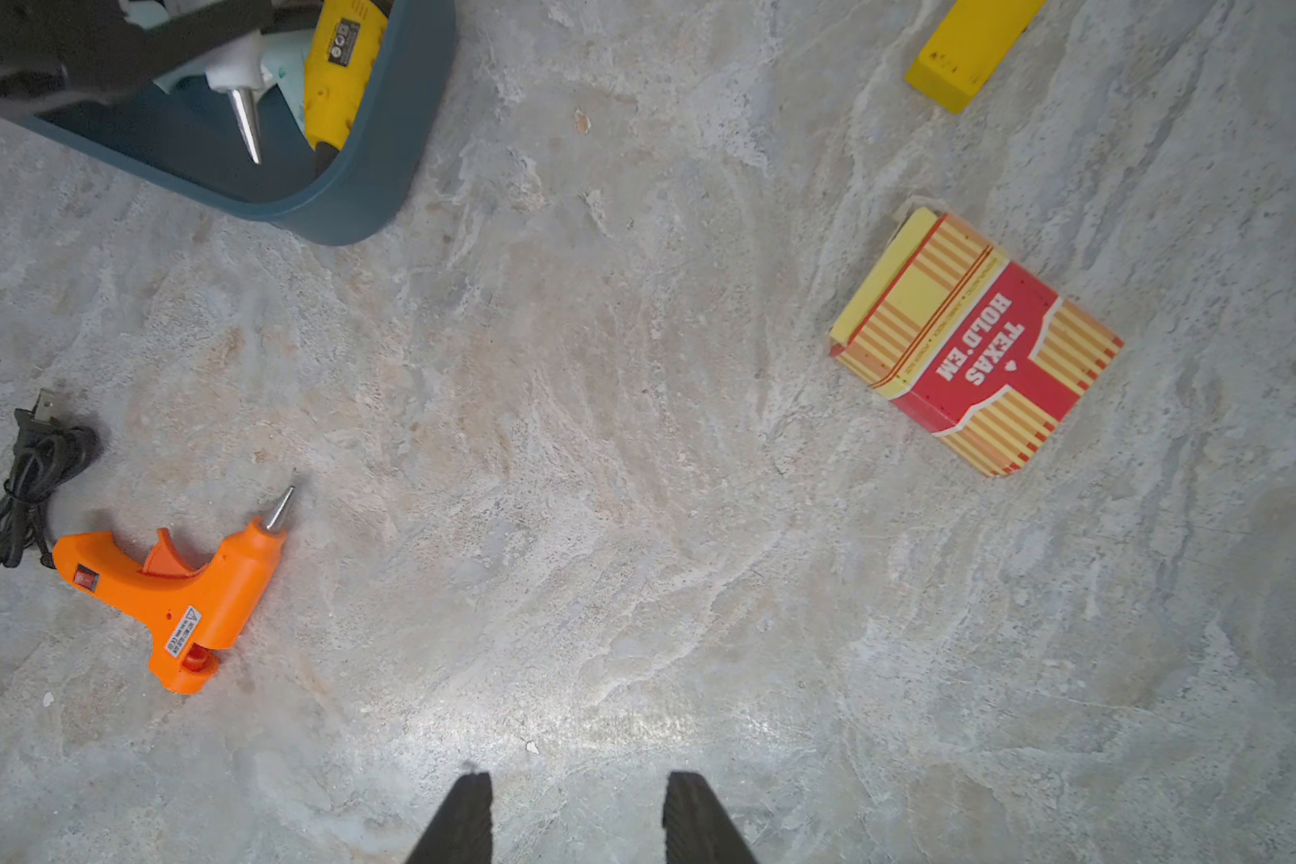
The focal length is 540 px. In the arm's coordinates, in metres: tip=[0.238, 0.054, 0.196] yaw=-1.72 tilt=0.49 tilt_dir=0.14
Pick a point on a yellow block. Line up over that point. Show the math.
Yellow block: at (1001, 2)
Spot straight below the gripper: (636, 593)
Offset right in the image ≈ 0.157 m
Offset up in the image ≈ 0.249 m
Image right, in the arm's axes = (cos(yaw), sin(yaw)) = (cos(-1.72), sin(-1.72)) = (-0.149, -0.989)
Image up, in the arm's axes = (-sin(yaw), cos(yaw)) = (0.989, -0.149)
Move = offset right × image right + offset up × image up = 0.157 × (-0.149, -0.989) + 0.249 × (0.989, -0.149) = (0.223, -0.192) m
New position = tip + move = (0.238, 0.054) + (0.223, -0.192) = (0.461, -0.138) m
Length of the move = √(0.223² + (-0.192)²) = 0.294 m
Lined up before the move (within 0.02 m)? 0.294 ≥ 0.02, so no
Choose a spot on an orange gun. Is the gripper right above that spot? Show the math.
Orange gun: at (194, 607)
Spot straight below the gripper: (636, 593)
Offset right in the image ≈ -0.238 m
Offset up in the image ≈ -0.012 m
Image right, in the arm's axes = (cos(yaw), sin(yaw)) = (cos(-1.72), sin(-1.72)) = (-0.149, -0.989)
Image up, in the arm's axes = (-sin(yaw), cos(yaw)) = (0.989, -0.149)
Move = offset right × image right + offset up × image up = -0.238 × (-0.149, -0.989) + (-0.012) × (0.989, -0.149) = (0.024, 0.237) m
New position = tip + move = (0.238, 0.054) + (0.024, 0.237) = (0.262, 0.291) m
Length of the move = √(0.024² + 0.237²) = 0.238 m
Lined up (within 0.02 m)? 0.238 ≥ 0.02, so no
